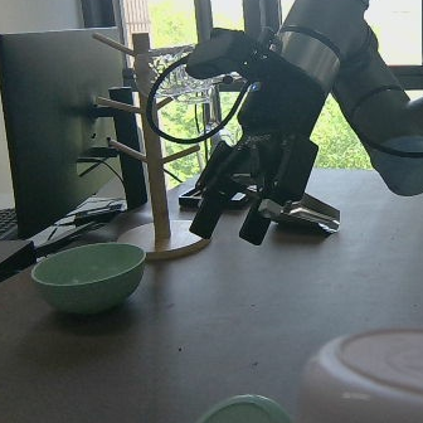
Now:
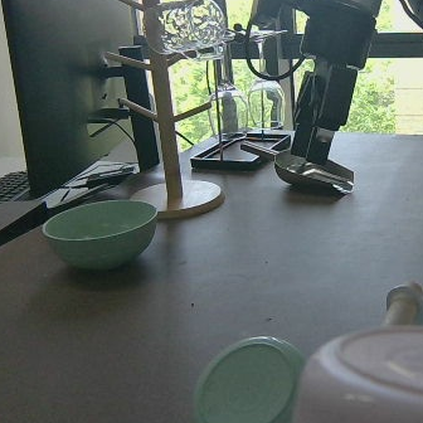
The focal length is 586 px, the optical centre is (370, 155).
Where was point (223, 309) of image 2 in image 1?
[210, 353]
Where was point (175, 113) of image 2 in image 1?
[164, 155]
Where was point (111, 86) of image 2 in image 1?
[100, 125]
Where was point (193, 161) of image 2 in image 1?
[181, 200]
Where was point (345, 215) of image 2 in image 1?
[331, 256]
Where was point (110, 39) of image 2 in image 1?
[100, 78]
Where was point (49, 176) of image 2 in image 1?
[37, 217]
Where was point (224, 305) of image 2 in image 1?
[211, 349]
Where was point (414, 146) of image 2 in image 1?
hidden
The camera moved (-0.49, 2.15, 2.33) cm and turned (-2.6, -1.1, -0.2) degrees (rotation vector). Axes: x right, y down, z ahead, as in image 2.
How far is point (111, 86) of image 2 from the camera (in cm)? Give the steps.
Match in image 1: (100, 125)
Lens distortion: small
Without the rotation = (100, 125) rotated by (2.6, 1.1, 0.2) degrees = (113, 98)
Parallax in y = 98 - 86 = 12 px
Pixels from centre = 98 - 155 = -57 px
Depth = (focal length * move down - pixels from centre * move ahead) / parallax = (586 * 2.15 - (-57) * 2.33) / 12 = (1259.9 - (-132.81)) / 12 = 1392.71 / 12 = 116.1 cm
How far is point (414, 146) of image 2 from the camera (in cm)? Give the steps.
Match in image 1: hidden, so can't triangulate
Depth ≈ 125.6 cm
